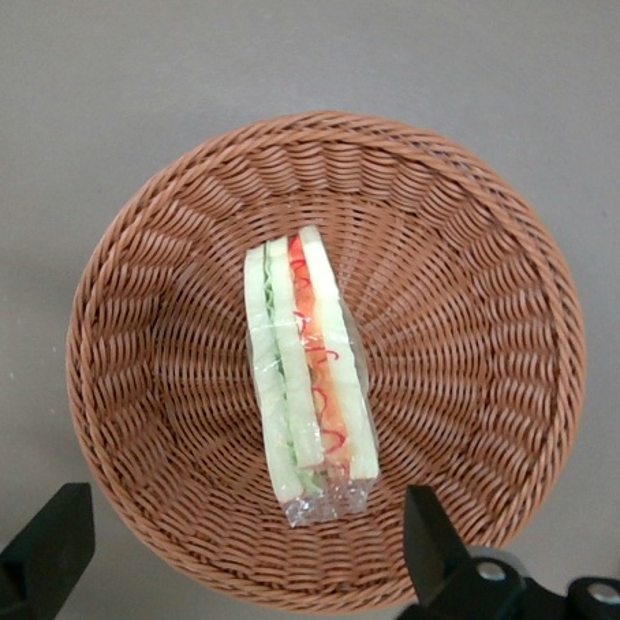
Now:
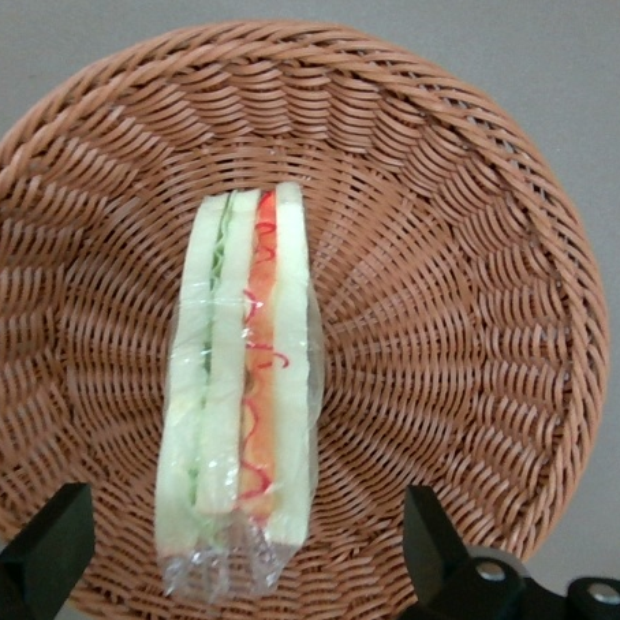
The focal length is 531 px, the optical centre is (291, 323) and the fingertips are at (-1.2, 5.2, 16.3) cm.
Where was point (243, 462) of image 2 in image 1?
[323, 429]
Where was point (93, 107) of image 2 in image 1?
[159, 206]
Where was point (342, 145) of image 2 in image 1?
[340, 189]
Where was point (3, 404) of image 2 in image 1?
[127, 440]
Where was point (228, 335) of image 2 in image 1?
[290, 345]
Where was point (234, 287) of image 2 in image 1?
[286, 311]
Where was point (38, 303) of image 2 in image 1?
[137, 358]
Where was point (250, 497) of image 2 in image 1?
[333, 451]
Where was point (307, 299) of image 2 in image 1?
[341, 309]
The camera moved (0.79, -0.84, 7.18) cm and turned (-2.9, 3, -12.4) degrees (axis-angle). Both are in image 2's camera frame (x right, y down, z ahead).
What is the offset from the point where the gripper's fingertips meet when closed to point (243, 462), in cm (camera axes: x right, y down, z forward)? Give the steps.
Same point in image 1: (323, 429)
Lens distortion: small
With the camera's turn undone = (323, 429) rotated by (2.9, -3, 12.4) degrees = (275, 403)
Disparity in y = 403 − 462 = -59 px
Pixels from centre = 403 − 323 = 80 px
Depth = (focal length × move down − pixels from centre × move ahead) ÷ disparity = (531 × (-0.84) − 80 × 7.18) ÷ (-59) = (-446.04 − 574.4) ÷ (-59) = -1020.44 ÷ (-59) = 17.3 cm
Right of the camera = (x − centre x) × depth ÷ focal length = (243 − 291) × 17.3 ÷ 531 = -1.6 cm
Down from the camera = (y − centre y) × depth ÷ focal length = (462 − 323) × 17.3 ÷ 531 = 4.5 cm
Offset = (right, down, depth) − fingertips = (-1.6, 4.5, 17.3) − (-1.2, 5.2, 16.3) = (-0.4, -0.7, 1.0) cm
Between the fingers? maybe
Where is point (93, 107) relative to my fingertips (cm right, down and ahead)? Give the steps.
Same point in image 1: (159, 206)
Lens distortion: small
With the camera's turn undone = (159, 206) rotated by (2.9, -3, 12.4) degrees = (159, 146)
Disparity in x = 159 − 93 = 66 px
Pixels from centre = 159 − 291 = -132 px
Depth = (focal length × move right − pixels from centre × move ahead) ÷ disparity = (531 × 0.79 − (-132) × 7.18) ÷ 66 = (419.49 − (-947.76)) ÷ 66 = 1367.25 ÷ 66 = 20.7 cm
Right of the camera = (x − centre x) × depth ÷ focal length = (93 − 291) × 20.7 ÷ 531 = -7.7 cm
Down from the camera = (y − centre y) × depth ÷ focal length = (107 − 323) × 20.7 ÷ 531 = -8.4 cm
Offset = (right, down, depth) − fingertips = (-7.7, -8.4, 20.7) − (-1.2, 5.2, 16.3) = (-6.5, -13.6, 4.4) cm
Between the fingers? no
